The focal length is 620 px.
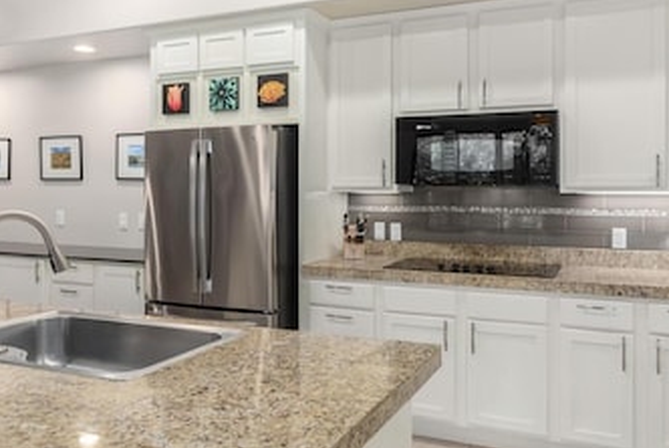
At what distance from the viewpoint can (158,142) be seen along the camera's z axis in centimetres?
378

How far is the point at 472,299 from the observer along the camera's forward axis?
3.23 m

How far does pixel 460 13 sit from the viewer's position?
345 cm

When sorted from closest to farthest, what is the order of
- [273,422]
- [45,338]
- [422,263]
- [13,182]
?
[273,422] < [45,338] < [422,263] < [13,182]

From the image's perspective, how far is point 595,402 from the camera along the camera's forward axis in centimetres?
303

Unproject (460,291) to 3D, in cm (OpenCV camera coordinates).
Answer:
(66, 35, 326)

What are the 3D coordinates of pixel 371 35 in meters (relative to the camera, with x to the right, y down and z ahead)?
(0.22, -1.12, 3.67)

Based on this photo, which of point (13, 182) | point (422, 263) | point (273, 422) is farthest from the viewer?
point (13, 182)

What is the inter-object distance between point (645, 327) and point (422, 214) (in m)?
1.45

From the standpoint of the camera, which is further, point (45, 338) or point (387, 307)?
point (387, 307)

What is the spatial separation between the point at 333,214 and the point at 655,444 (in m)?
2.11

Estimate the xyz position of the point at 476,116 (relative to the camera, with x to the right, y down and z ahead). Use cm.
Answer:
(78, -60, 342)

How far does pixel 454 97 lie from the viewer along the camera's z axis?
3.49 m

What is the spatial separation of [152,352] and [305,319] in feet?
5.79

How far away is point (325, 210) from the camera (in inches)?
152

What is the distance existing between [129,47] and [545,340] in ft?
11.2

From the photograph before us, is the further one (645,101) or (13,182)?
(13,182)

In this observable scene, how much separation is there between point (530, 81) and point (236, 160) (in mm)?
1675

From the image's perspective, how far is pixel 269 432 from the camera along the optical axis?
1088mm

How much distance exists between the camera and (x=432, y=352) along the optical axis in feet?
5.35

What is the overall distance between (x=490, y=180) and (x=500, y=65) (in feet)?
2.09

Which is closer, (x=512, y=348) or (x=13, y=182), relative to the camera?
(x=512, y=348)

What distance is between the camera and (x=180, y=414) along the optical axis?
46.3 inches
